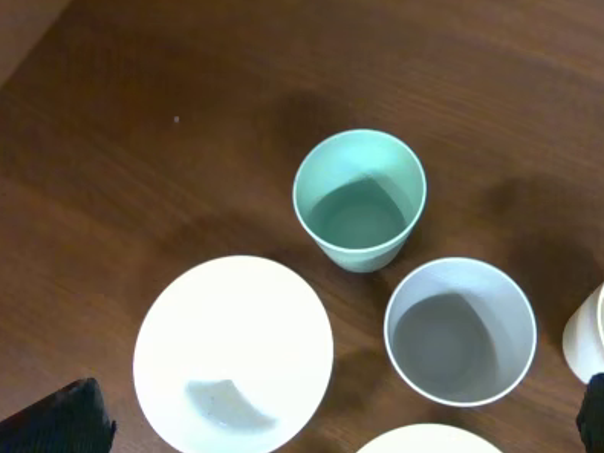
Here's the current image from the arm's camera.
Out of the spot at x=127, y=409 and the spot at x=219, y=182, the one further from the camera is the spot at x=219, y=182.
The Euclidean distance from the spot at x=51, y=112 to the spot at x=389, y=162 measures 31.3 centimeters.
The spot at x=421, y=242 has a depth from the camera of 36.0 centimeters.
The distance from the camera to the spot at x=51, y=112 comes out to 45.5 centimeters.
The spot at x=389, y=162 is at a depth of 31.6 centimeters.
The depth of the spot at x=347, y=48 is 43.5 centimeters.
